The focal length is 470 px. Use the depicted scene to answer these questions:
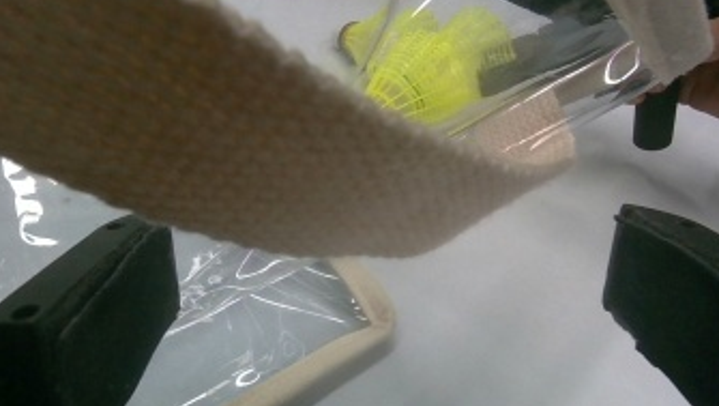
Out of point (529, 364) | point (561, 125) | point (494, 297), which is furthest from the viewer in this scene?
point (494, 297)

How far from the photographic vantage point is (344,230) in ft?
0.176

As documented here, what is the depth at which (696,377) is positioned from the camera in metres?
0.074

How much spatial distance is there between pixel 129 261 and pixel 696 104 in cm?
36.3

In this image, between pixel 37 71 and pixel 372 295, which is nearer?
pixel 37 71

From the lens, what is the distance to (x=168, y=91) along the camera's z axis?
3.5cm

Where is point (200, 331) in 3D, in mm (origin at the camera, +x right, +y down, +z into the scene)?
(-55, 44, 159)

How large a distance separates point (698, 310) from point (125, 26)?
8.4cm

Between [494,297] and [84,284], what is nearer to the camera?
[84,284]

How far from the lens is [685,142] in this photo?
1.313 feet

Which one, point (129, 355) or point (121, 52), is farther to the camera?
point (129, 355)

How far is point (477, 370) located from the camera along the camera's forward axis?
0.585ft

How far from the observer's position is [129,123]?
3.7cm

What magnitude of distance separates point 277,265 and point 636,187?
25.8 cm

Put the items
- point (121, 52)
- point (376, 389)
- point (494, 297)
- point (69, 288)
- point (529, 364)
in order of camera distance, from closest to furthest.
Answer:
point (121, 52)
point (69, 288)
point (376, 389)
point (529, 364)
point (494, 297)

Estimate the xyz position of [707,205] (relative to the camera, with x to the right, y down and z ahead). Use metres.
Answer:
(0.239, 0.001, 0.327)

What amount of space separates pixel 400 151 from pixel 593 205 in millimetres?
282

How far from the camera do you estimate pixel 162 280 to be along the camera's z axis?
8.1cm

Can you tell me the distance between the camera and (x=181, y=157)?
4.0cm

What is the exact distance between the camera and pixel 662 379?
199mm

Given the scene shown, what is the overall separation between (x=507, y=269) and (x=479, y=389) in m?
0.070

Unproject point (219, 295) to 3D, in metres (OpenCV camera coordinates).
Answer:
(-0.052, 0.034, 0.171)

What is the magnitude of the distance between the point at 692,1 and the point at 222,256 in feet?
0.522
